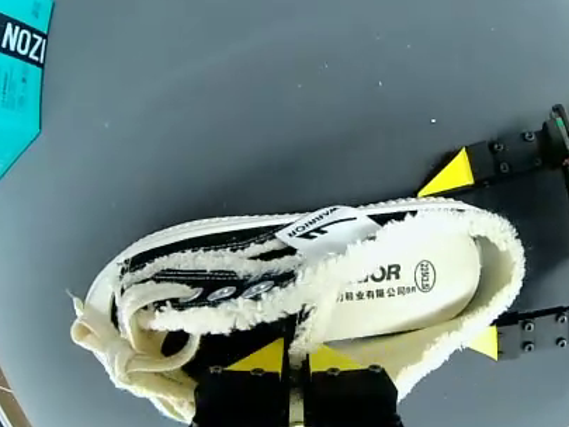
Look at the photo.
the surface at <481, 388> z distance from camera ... 15.0 centimeters.
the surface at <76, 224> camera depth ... 21.3 centimeters.
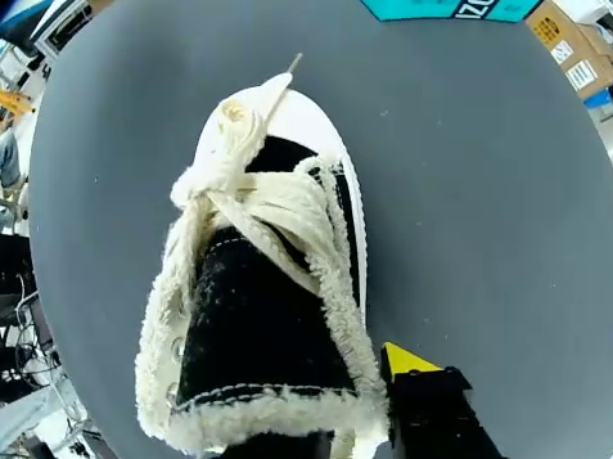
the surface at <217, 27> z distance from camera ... 20.5 centimeters.
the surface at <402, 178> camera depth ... 17.8 centimeters.
